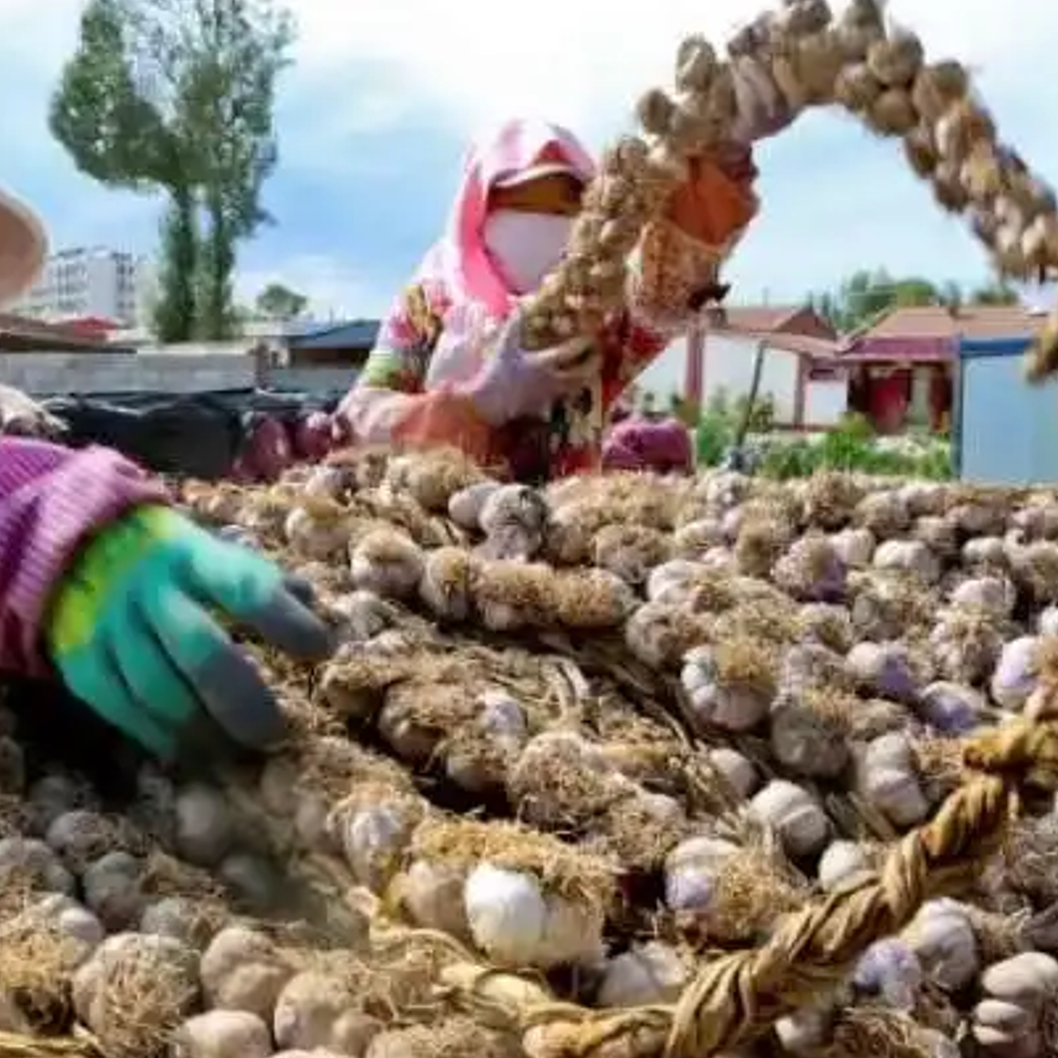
Give me the range from the camera to point x=19, y=637.
Estimated at 4.9 feet.
Tell me the distance from the viewpoint to point x=911, y=510.
That's 6.4 feet.
What's the camera depth reading for the green and blue glove?
I'd say 4.7 feet.
